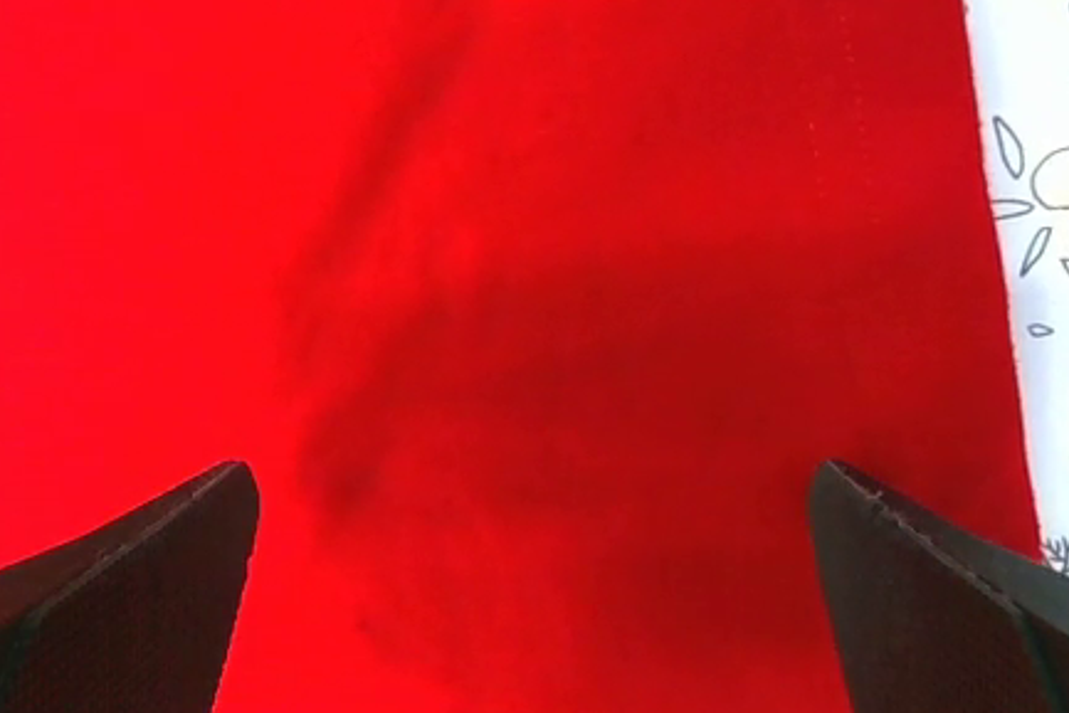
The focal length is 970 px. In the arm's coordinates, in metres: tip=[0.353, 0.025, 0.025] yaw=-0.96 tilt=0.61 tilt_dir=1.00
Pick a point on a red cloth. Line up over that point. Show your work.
Red cloth: at (453, 139)
Going straight down, the gripper lands at: (548, 455)
Offset right in the image ~ -0.015 m
Offset up in the image ~ 0.050 m
Image right, in the arm's axes = (cos(yaw), sin(yaw)) = (cos(-0.96), sin(-0.96)) = (0.574, -0.819)
Image up, in the arm's axes = (-sin(yaw), cos(yaw)) = (0.819, 0.574)
Move = offset right * image right + offset up * image up = -0.015 * (0.574, -0.819) + 0.050 * (0.819, 0.574) = (0.032, 0.041) m
Target = tip + move = (0.353, 0.025) + (0.032, 0.041) = (0.385, 0.066) m
Length of the move = sqrt(0.032**2 + 0.041**2) = 0.052 m
Lined up before moving (within 0.02 m)? 0.052 >= 0.02, so no
